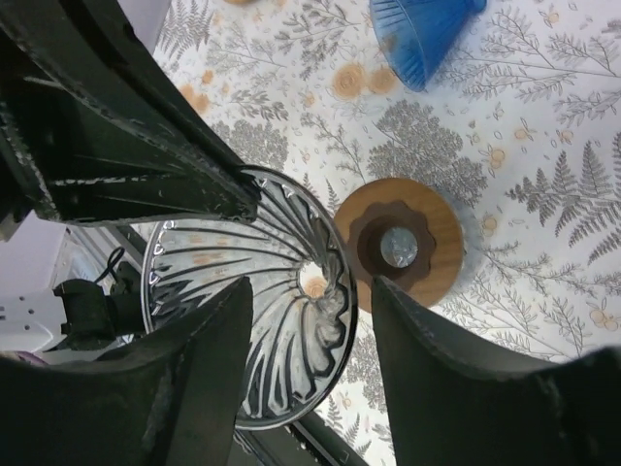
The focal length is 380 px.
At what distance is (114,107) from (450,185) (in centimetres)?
30.0

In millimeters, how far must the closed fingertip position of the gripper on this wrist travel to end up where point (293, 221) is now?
31

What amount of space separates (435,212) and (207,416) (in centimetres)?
20.8

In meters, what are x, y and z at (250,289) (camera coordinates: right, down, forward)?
(-0.023, 0.019, 0.135)

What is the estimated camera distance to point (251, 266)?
0.19m

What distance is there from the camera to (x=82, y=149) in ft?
0.45

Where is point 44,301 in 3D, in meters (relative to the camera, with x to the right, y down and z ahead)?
(-0.320, 0.076, 0.446)

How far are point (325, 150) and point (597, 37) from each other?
0.26m

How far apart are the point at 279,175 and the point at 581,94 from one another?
28.6 cm

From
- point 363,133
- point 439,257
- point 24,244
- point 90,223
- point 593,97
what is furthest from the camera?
point 24,244

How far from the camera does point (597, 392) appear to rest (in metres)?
0.03

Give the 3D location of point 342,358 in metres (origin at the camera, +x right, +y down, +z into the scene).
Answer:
(0.011, 0.047, 0.146)

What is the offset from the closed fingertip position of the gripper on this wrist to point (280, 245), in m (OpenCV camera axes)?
(-0.014, -0.016, 0.032)

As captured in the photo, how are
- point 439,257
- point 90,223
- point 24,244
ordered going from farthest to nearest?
point 24,244 → point 439,257 → point 90,223

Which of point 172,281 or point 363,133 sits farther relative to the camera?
point 363,133

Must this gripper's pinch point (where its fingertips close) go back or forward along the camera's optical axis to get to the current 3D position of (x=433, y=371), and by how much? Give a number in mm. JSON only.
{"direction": "back", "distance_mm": 82}

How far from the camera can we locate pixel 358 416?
0.40 m

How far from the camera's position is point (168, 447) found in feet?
0.22

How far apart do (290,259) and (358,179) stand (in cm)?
24.0

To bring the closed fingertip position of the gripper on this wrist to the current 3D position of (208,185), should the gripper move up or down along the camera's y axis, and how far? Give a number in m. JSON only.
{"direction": "up", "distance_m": 0.040}

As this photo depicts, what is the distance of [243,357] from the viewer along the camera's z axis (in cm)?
11.9

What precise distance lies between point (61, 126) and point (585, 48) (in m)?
0.36

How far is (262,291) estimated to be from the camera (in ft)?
0.62

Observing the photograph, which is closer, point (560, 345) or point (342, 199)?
point (560, 345)

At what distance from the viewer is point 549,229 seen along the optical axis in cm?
30.8

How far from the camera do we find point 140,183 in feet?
0.50
